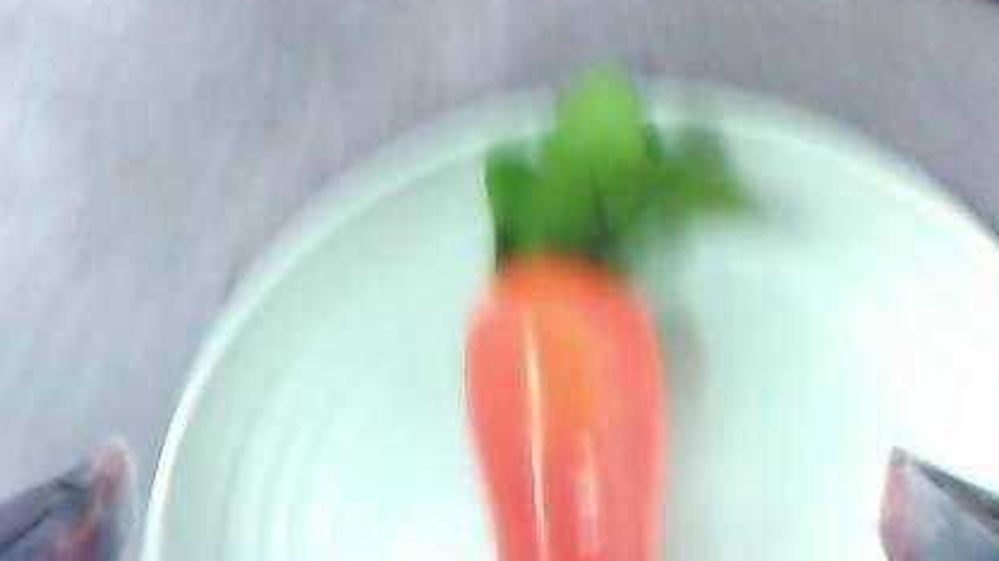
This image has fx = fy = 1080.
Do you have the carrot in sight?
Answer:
Yes
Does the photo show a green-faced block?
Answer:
No
